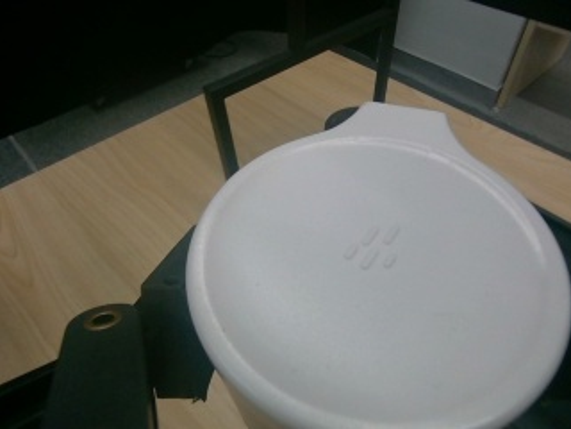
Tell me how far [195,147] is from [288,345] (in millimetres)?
472

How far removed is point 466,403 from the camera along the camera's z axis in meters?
0.055

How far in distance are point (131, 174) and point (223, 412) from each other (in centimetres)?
30.4

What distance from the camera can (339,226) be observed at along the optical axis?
78mm

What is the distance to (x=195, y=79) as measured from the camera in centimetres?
179.2

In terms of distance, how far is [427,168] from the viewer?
85 mm

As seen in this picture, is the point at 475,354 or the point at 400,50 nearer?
the point at 475,354

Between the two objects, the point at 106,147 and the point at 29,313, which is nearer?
the point at 29,313

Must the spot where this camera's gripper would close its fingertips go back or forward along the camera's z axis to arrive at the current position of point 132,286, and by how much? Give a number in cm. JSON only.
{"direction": "forward", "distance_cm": 26.2}

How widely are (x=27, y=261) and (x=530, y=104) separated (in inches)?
75.16

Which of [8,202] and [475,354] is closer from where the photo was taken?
[475,354]

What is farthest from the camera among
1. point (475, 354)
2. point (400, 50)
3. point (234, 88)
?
point (400, 50)

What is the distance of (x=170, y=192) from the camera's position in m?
0.456

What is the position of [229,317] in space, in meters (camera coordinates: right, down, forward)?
(-0.009, 0.018, 0.068)

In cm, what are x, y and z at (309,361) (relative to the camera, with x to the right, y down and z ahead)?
(0.4, 2.4, 6.2)

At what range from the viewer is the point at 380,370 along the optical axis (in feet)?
0.198

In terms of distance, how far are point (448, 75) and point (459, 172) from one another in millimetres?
1941

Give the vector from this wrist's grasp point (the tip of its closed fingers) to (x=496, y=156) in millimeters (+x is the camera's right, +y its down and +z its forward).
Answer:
(243, -78, 347)

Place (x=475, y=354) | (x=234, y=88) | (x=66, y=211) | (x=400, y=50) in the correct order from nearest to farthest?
1. (x=475, y=354)
2. (x=234, y=88)
3. (x=66, y=211)
4. (x=400, y=50)

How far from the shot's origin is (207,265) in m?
0.075

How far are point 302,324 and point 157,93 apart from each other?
6.012ft

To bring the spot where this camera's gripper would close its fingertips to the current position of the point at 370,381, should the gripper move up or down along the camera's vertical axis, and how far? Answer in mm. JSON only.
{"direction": "down", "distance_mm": 19}

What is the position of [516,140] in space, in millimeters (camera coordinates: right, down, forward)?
(298, -96, 476)

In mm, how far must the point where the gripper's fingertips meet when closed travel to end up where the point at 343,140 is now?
31

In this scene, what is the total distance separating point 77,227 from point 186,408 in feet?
0.778

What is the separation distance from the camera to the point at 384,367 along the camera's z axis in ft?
0.199

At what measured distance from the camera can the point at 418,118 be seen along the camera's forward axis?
104 mm
